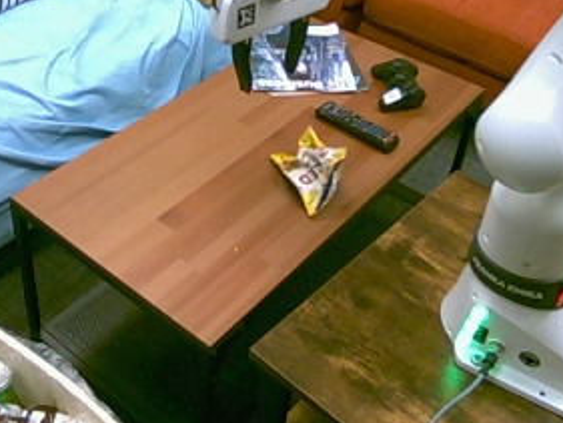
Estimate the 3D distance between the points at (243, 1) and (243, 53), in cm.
8.8
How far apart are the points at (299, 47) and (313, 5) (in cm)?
6.9
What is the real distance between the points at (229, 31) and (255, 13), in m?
0.047
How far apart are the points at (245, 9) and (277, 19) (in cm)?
6.5
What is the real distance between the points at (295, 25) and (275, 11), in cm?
6.8
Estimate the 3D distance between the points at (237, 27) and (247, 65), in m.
0.076
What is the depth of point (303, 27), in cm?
116.4
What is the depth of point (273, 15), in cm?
110.4
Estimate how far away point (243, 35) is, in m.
1.087
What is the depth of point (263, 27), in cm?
110.3
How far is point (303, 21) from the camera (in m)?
1.158
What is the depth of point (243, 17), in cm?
107.2
